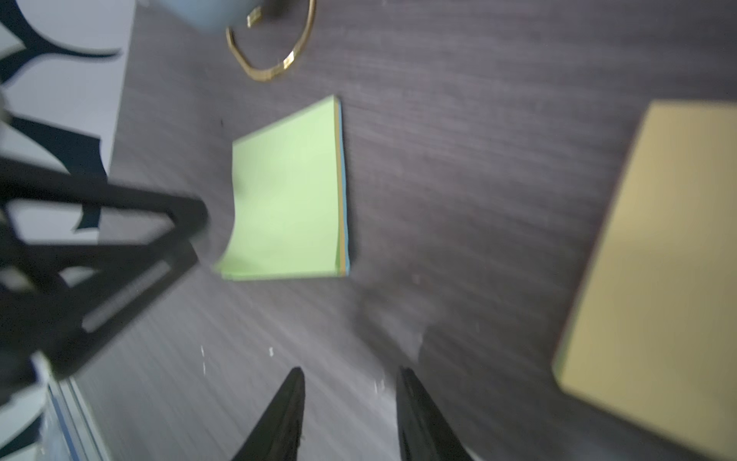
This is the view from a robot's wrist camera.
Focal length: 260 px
horizontal and vertical TCP correction for the green paper page located at (288, 239)	left by 3.6 centimetres and up by 2.4 centimetres
the green paper page located at (288, 239) depth along approach from the fingertips	5.8 centimetres
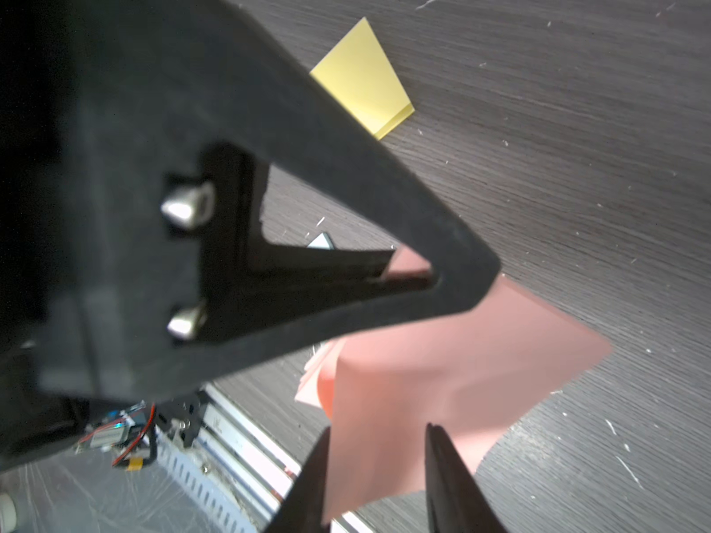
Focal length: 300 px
horizontal and vertical TCP correction for the pink page located at (464, 371)	right by 2.3 centimetres and up by 1.9 centimetres
the pink page located at (464, 371) depth along approach from the fingertips	0.9 centimetres
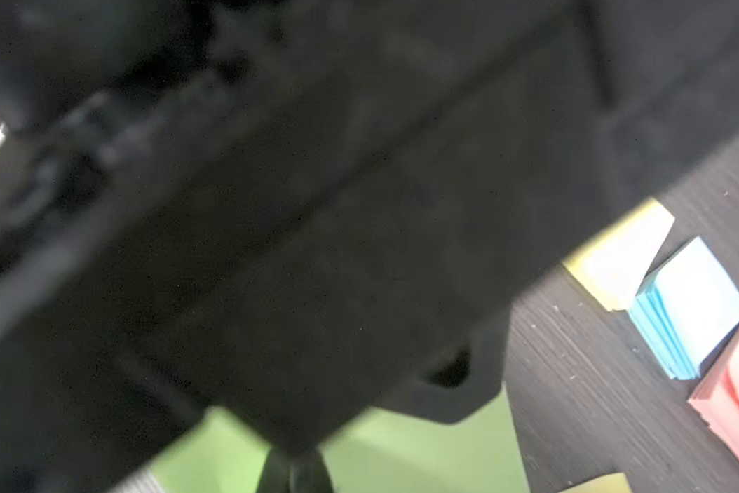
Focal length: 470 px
horizontal and vertical TCP correction for the green paper page located at (426, 479)	right by 3.0 centimetres and down by 1.9 centimetres
the green paper page located at (426, 479) depth along approach from the fingertips	1.2 centimetres
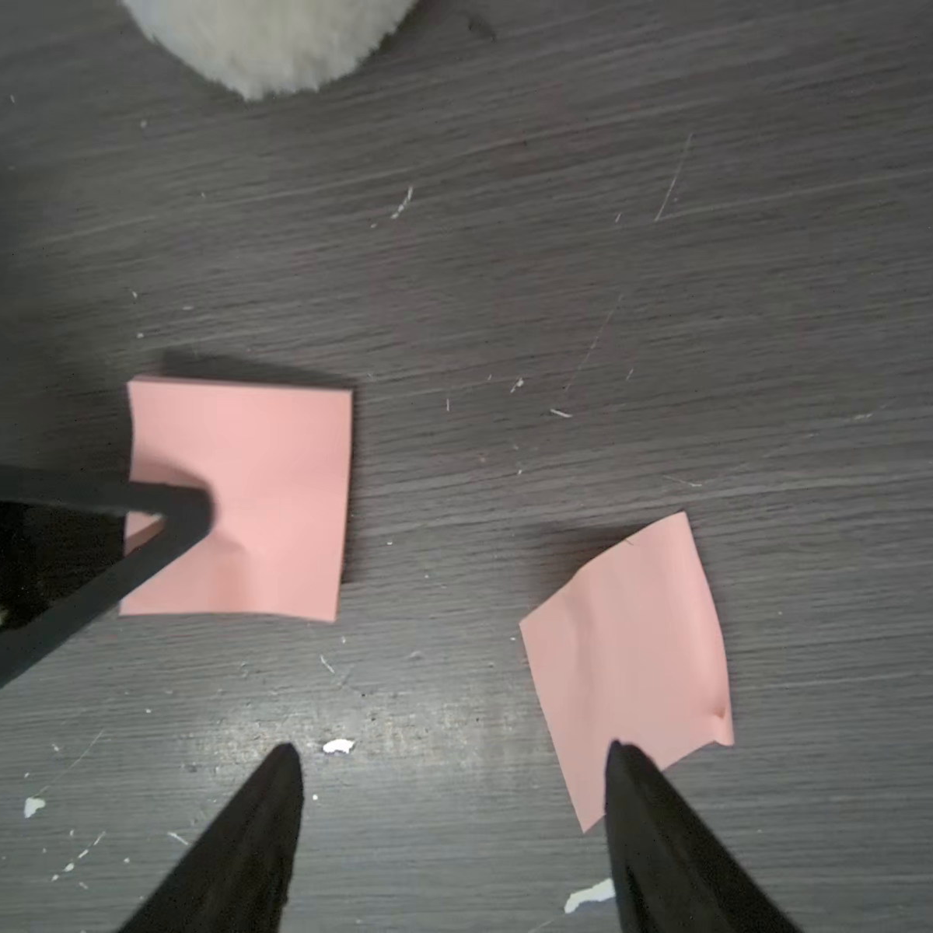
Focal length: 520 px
the pink page located at (623, 639) depth along approach from the fingertips	7.8 centimetres
